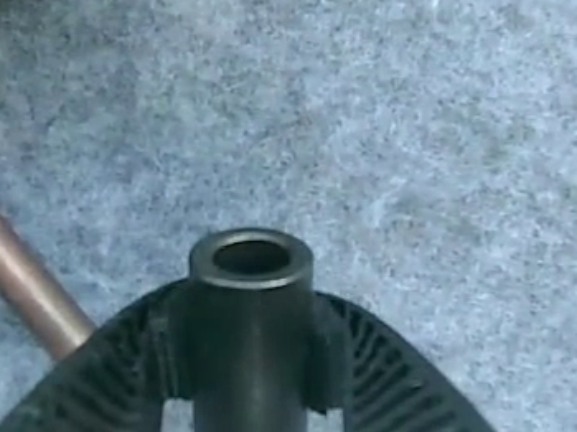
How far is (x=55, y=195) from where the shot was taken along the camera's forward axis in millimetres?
154

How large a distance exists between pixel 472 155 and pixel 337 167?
2.7 cm

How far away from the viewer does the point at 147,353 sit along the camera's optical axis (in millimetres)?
108

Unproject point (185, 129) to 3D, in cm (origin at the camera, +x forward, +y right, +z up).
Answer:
(15.1, -2.1, 1.7)

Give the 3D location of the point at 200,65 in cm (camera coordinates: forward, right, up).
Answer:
(15.1, -1.8, 3.0)

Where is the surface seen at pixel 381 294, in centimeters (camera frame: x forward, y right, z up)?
(15.0, 1.9, -1.6)

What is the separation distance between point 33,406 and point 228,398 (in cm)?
2.9

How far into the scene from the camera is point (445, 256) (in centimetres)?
14.9

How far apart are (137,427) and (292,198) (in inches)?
2.58

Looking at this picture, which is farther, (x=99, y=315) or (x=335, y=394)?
(x=99, y=315)

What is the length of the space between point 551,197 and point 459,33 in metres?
0.037

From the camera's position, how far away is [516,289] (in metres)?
0.149

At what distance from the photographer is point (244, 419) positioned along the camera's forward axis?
0.114 meters

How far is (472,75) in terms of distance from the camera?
0.147 metres

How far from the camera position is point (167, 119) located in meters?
0.151

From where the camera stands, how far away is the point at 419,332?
150mm

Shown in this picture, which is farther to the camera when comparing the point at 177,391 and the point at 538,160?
the point at 538,160

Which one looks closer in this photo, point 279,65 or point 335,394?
point 335,394

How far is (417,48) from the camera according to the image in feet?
0.485

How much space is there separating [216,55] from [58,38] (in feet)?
0.106

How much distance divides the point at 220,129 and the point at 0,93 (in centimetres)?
4.5
